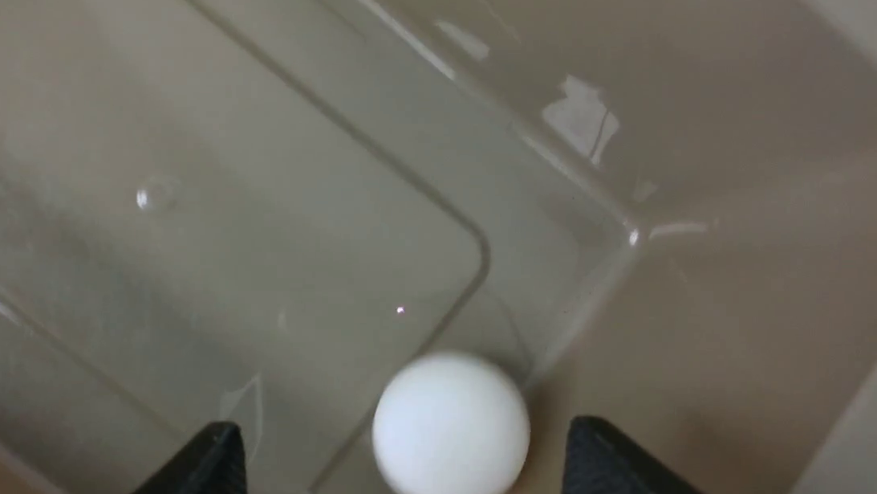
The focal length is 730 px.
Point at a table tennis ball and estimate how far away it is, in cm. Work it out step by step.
Pixel: (450, 417)
Endpoints: (376, 409), (525, 459)
Size in the image = √((525 - 376)² + (459 - 409)²) = 157 px
Actual size ≈ 3.8 cm
Distance = focal length · actual size / size in the image = 730 · 3.8 / 157 = 17.7 cm
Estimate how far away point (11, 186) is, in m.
0.20
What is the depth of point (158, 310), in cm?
20.1
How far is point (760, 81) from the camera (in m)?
0.16
